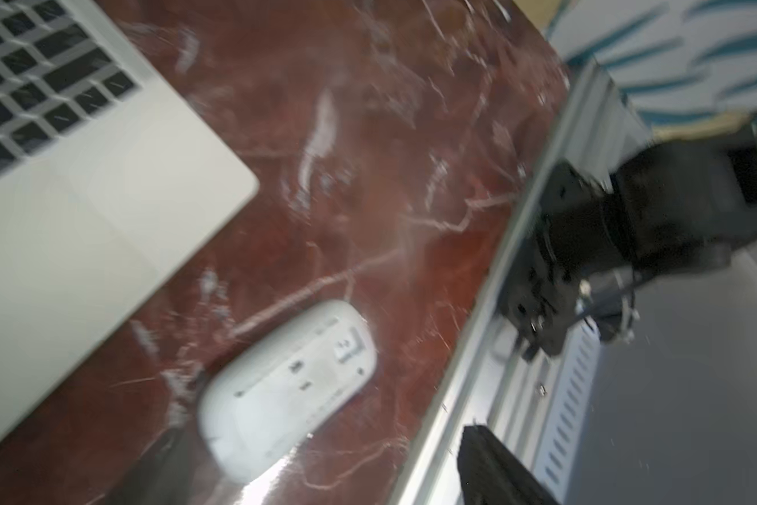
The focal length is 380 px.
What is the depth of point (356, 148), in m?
0.31
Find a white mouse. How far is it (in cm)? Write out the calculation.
Position in the image: (284, 386)
Endpoints: (209, 449), (365, 320)
Size in pixels = sqrt((365 - 209)^2 + (449 - 320)^2) = 202 px
Actual size ≈ 11.0 cm
Distance from the camera = focal length * actual size / size in pixels = 380 * 11.0 / 202 = 20.7 cm
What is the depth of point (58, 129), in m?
0.22
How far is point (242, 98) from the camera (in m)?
0.28
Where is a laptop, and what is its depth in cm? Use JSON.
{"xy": [6, 178], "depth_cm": 19.8}
